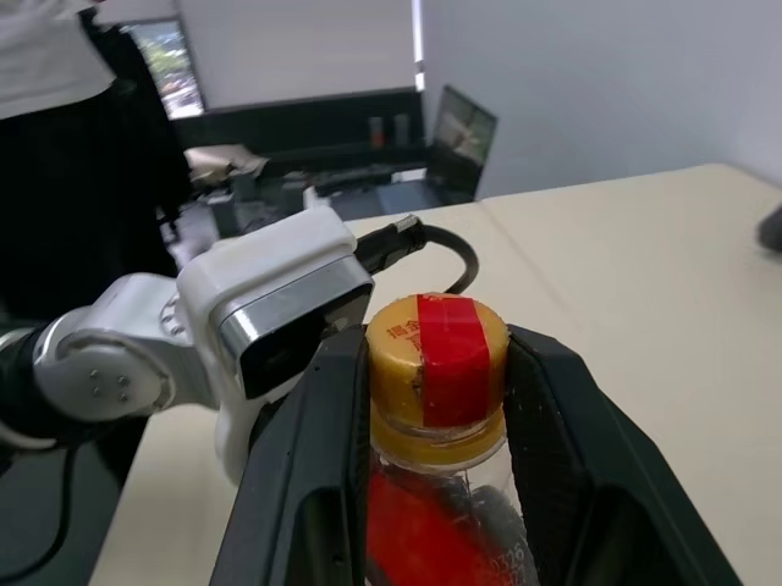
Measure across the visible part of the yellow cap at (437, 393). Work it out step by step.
Physical size ≈ 3.5 cm
Endpoints: (437, 294), (437, 468)
Apparent size = 468 − 294 = 174 px
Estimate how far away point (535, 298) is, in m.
0.48
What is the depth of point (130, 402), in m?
0.23
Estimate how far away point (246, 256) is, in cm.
12.7
